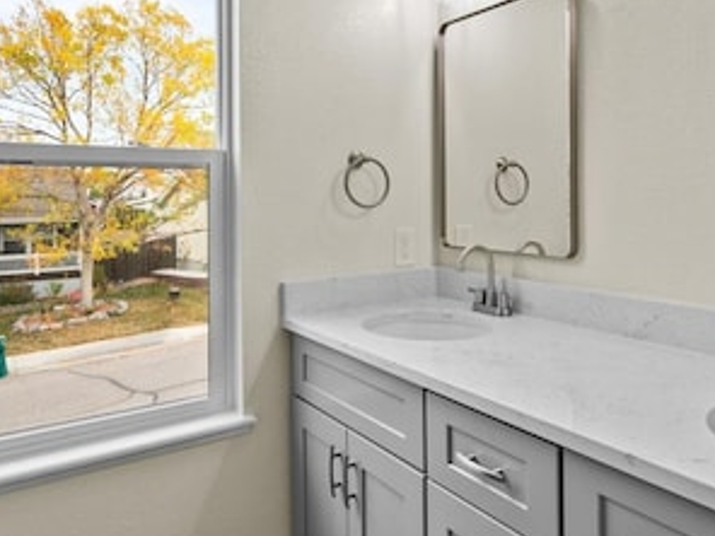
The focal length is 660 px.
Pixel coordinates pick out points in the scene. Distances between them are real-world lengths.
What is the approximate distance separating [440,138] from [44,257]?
1265 mm

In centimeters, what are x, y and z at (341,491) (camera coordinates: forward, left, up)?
(188, 2, -59)

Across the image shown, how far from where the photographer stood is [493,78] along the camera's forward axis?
2.07 meters

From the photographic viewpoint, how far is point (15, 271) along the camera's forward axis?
73.3 inches

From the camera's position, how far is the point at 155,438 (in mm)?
1987

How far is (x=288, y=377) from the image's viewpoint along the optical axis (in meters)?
2.18

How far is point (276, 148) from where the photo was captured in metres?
2.09

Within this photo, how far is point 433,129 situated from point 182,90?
2.82ft

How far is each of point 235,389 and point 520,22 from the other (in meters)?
1.42

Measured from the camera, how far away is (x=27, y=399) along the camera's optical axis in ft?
6.32

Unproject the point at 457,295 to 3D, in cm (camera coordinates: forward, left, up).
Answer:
(229, -36, -9)

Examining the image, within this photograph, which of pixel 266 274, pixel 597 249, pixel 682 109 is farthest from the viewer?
pixel 266 274

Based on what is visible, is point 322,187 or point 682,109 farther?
point 322,187

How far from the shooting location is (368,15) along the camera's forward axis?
220 cm

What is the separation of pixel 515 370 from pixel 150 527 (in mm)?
1166

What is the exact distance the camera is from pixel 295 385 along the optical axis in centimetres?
214

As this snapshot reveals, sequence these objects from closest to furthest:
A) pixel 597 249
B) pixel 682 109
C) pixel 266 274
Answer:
pixel 682 109, pixel 597 249, pixel 266 274

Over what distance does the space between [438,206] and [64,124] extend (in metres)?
1.18

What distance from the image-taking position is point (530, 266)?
2.01 meters

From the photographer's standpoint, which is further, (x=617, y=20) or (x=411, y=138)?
(x=411, y=138)

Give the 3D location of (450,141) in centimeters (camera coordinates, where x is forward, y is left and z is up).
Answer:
(229, -34, 46)

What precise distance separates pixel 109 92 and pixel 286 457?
120 cm

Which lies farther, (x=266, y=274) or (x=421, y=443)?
(x=266, y=274)
